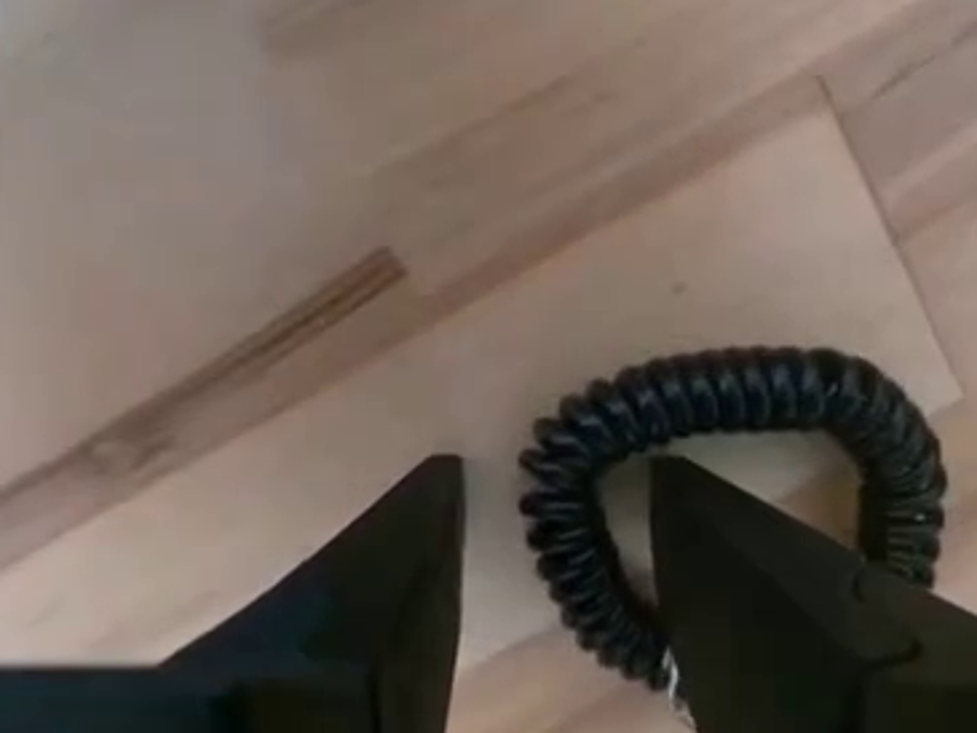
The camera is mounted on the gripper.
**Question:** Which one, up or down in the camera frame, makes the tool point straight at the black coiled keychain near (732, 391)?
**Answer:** Head up to aim at the black coiled keychain near (732, 391).

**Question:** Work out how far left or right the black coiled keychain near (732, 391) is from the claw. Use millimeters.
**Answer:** Approximately 17 mm right.

